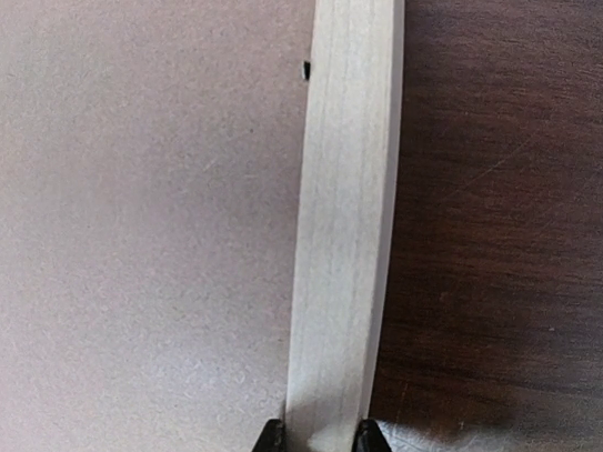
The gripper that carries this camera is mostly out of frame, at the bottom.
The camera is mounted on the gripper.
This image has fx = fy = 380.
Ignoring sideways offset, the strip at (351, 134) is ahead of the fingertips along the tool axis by 2 cm.
